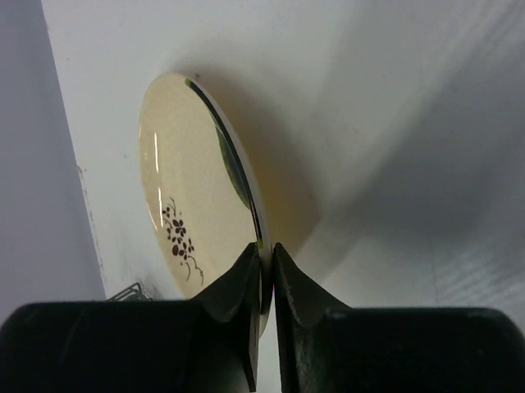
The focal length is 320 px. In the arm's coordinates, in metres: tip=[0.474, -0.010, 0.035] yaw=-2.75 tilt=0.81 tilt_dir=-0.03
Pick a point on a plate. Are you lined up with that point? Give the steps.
Plate: at (184, 184)
Where the gripper would land, going straight down: (288, 225)
Gap right in the image ≈ -0.079 m
Gap up in the image ≈ -0.004 m
Image right, in the arm's axes = (cos(yaw), sin(yaw)) = (cos(-2.75), sin(-2.75)) = (-0.924, -0.382)
Image up, in the arm's axes = (-sin(yaw), cos(yaw)) = (0.382, -0.924)
Move = gap right × image right + gap up × image up = -0.079 × (-0.924, -0.382) + (-0.004) × (0.382, -0.924) = (0.071, 0.034) m
Goal = tip + move = (0.474, -0.010) + (0.071, 0.034) = (0.545, 0.024) m
Distance to move = √(0.071² + 0.034²) = 0.079 m
Lined up (within 0.02 m)? 0.079 ≥ 0.02, so no
